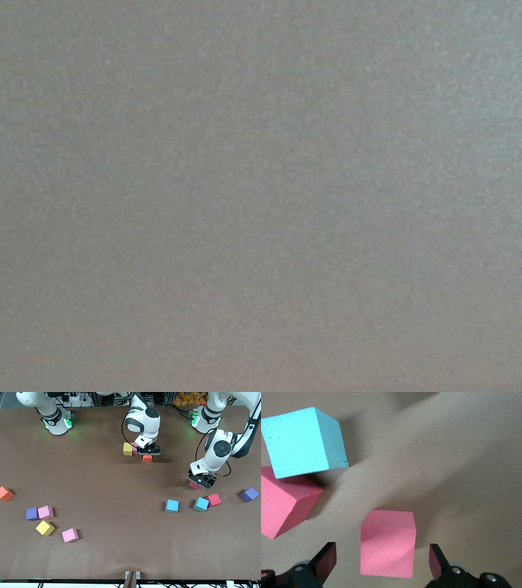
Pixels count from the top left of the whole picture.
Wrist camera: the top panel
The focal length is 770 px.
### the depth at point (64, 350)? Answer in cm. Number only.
17.9

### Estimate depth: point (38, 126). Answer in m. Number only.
0.185

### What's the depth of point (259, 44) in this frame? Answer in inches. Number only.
7.3

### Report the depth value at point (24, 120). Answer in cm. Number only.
18.5

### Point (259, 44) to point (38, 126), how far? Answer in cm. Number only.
5.5

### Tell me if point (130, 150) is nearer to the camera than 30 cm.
yep

